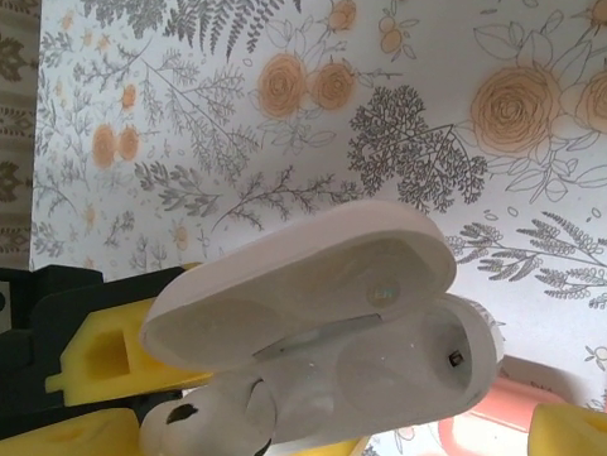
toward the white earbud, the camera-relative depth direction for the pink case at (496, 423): closer
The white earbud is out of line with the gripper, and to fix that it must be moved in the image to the right.
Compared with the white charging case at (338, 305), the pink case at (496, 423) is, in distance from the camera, farther.
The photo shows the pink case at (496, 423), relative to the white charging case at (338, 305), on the right.
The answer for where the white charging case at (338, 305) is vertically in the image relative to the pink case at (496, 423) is up.
